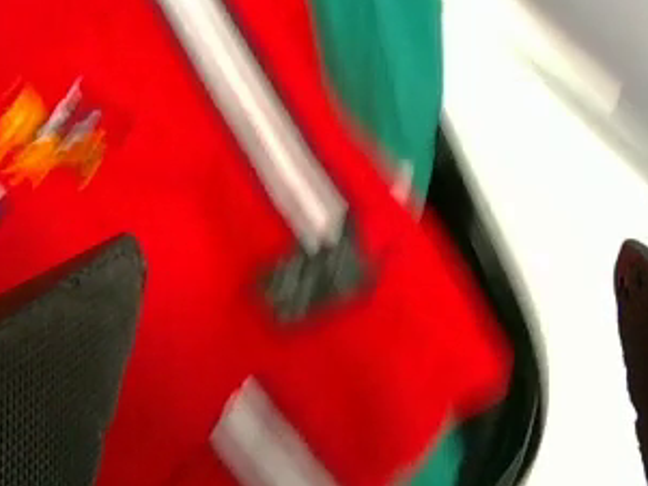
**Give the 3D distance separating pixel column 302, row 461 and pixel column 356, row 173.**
The direct distance between pixel column 302, row 461 and pixel column 356, row 173 works out to 90 millimetres.

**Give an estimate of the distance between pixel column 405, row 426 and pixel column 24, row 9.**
The distance separating pixel column 405, row 426 and pixel column 24, row 9 is roughly 170 millimetres.

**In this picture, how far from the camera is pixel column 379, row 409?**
In camera coordinates, pixel column 379, row 409 has a depth of 274 millimetres.

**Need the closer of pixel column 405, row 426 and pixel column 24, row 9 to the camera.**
Between pixel column 405, row 426 and pixel column 24, row 9, the one that comes first in depth is pixel column 24, row 9.

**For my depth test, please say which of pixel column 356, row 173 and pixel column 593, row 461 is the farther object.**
Of pixel column 356, row 173 and pixel column 593, row 461, the one sitting further away is pixel column 593, row 461.

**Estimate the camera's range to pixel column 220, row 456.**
Pixel column 220, row 456 is at a depth of 261 millimetres.

